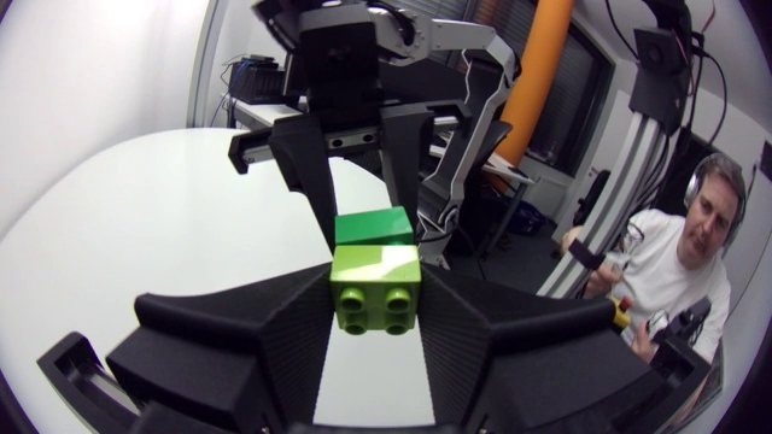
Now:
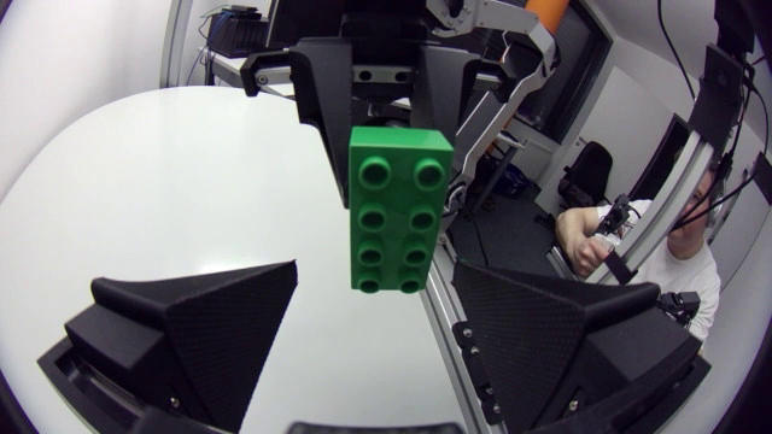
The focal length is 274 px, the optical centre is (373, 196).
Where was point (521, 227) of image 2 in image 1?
[538, 263]
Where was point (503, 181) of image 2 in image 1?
[519, 219]
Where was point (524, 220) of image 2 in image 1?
[540, 256]
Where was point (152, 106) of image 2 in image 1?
[177, 144]
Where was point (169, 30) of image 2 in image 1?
[195, 75]
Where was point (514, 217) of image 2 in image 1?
[530, 254]
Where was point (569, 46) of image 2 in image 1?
[575, 76]
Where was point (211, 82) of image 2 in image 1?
[233, 126]
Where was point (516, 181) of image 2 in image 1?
[532, 218]
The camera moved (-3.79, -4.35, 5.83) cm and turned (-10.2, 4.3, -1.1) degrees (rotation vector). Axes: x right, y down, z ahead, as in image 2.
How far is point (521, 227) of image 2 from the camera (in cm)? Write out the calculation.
In image 1: (538, 263)
Lens distortion: too large to triangulate
Estimated depth ~ 236.3 cm
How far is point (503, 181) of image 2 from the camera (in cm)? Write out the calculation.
In image 1: (519, 219)
Lens distortion: too large to triangulate
Estimated depth ~ 259.5 cm
